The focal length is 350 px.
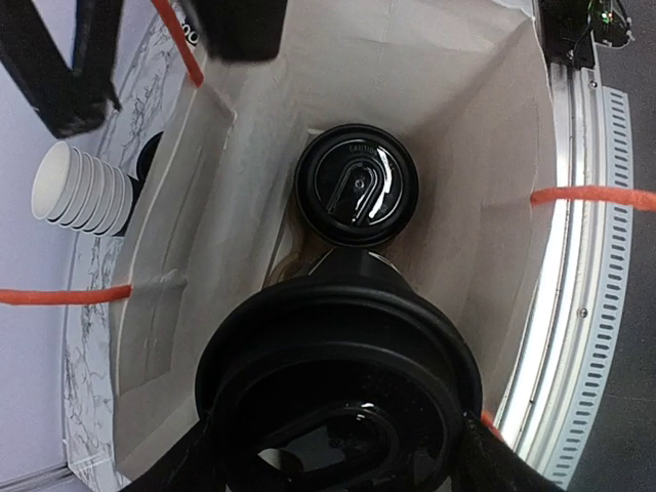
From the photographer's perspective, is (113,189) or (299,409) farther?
(113,189)

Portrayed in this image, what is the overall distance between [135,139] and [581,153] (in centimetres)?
65.3

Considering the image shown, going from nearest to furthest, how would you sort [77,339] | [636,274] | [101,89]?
[101,89]
[636,274]
[77,339]

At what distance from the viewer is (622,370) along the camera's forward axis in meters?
0.272

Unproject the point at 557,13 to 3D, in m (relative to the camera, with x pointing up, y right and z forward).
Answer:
(0.312, 0.291, 0.312)

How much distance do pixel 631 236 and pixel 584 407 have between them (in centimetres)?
19.4

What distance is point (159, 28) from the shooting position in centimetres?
54.0

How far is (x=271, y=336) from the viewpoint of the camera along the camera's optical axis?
0.264 feet

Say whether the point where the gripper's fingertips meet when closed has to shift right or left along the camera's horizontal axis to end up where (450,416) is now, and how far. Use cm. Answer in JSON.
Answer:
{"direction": "right", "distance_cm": 2.7}

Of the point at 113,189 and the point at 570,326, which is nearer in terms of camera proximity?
the point at 570,326

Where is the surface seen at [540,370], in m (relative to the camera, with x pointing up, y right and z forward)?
(-0.122, 0.215, 0.302)

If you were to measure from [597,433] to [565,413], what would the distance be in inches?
2.12

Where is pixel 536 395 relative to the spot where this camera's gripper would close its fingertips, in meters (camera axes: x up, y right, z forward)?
(-0.096, 0.211, 0.207)

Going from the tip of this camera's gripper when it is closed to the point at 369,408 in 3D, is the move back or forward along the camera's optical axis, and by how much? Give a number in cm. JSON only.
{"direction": "back", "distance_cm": 1.7}

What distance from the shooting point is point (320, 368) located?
0.077 metres

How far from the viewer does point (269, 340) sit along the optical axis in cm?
7.9

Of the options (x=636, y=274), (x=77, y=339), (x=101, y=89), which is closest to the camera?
(x=101, y=89)

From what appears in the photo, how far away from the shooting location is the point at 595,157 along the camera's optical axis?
0.304m

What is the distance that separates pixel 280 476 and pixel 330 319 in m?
0.049

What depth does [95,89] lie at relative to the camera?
0.066 metres

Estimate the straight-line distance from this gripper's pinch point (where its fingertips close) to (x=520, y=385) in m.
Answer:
0.300

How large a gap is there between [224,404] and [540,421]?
1.175 ft

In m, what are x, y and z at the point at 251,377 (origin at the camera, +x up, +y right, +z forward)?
(-0.029, -0.019, 0.075)

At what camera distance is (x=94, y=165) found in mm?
310

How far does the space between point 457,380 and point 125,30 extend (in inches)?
31.83

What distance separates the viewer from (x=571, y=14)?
0.974 ft
